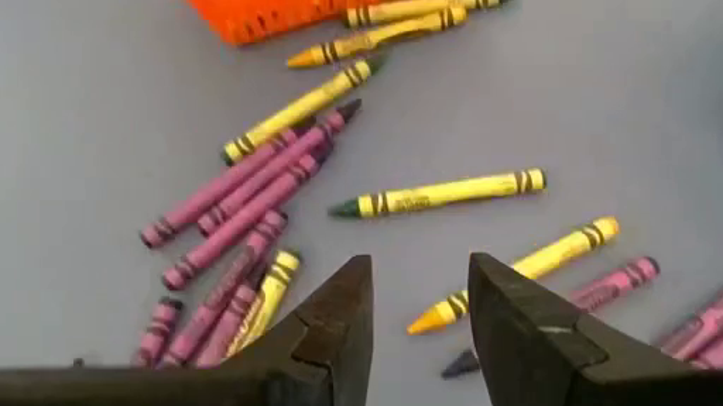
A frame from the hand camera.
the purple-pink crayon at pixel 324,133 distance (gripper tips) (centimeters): 11.5
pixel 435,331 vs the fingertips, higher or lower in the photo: lower
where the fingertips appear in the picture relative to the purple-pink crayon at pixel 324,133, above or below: below
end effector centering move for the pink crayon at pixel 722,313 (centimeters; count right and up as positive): (11.6, -4.0)
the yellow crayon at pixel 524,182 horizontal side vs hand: right
